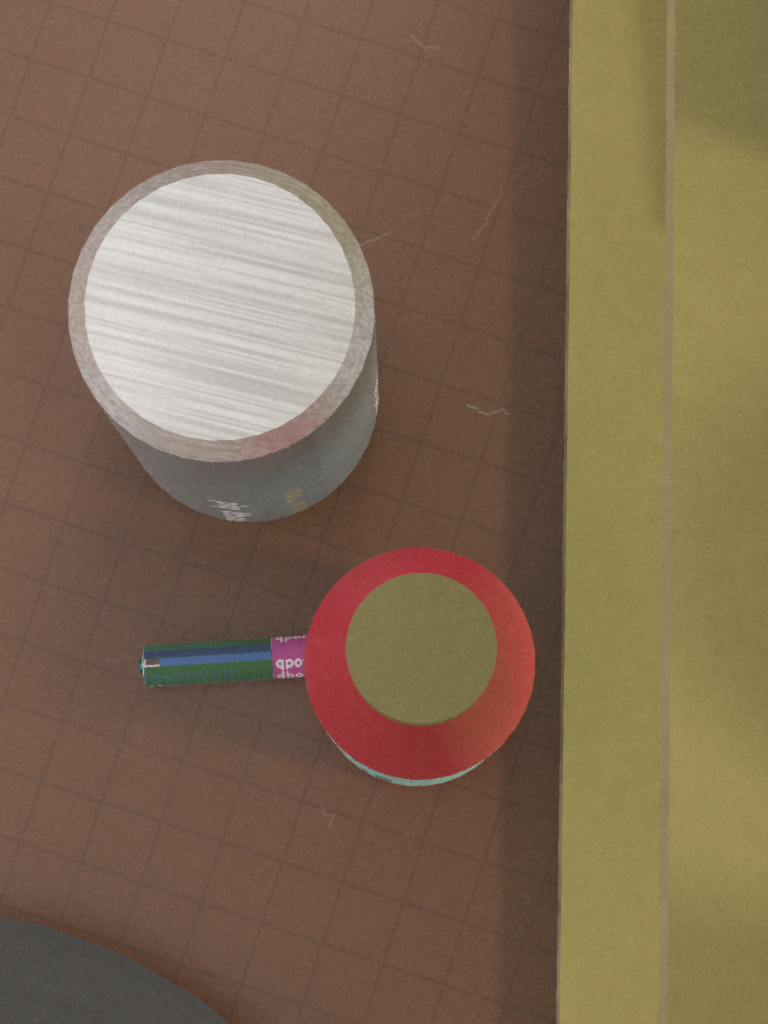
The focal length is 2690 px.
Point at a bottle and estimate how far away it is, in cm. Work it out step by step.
Location: (419, 665)
Edges: (331, 738), (507, 588)
Apparent size = sqrt((507 - 331)^2 + (738 - 588)^2) = 231 px
Real size ≈ 5.0 cm
Distance from the camera = focal length * real size / apparent size = 2690 * 5.0 / 231 = 58.2 cm
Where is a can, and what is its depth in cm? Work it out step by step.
Location: (230, 337)
Edges: (73, 348), (375, 334)
Apparent size = sqrt((375 - 73)^2 + (348 - 334)^2) = 302 px
Real size ≈ 6.5 cm
Distance from the camera = focal length * real size / apparent size = 2690 * 6.5 / 302 = 57.9 cm
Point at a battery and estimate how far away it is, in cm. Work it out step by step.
Location: (223, 661)
Edges: (222, 641), (224, 681)
Apparent size = sqrt((224 - 222)^2 + (681 - 641)^2) = 40 px
Real size ≈ 1.0 cm
Distance from the camera = focal length * real size / apparent size = 2690 * 1.0 / 40 = 67.2 cm
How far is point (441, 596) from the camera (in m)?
0.533
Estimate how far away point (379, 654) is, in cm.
53.2
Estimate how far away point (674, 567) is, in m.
0.409
